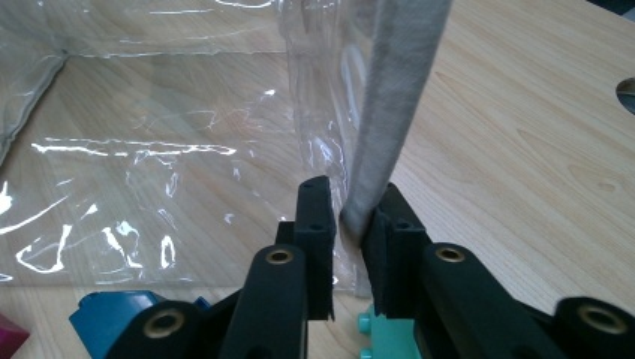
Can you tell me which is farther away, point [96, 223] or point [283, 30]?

Point [283, 30]

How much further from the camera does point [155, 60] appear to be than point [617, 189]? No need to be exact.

73 mm

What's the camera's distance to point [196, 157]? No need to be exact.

221 mm

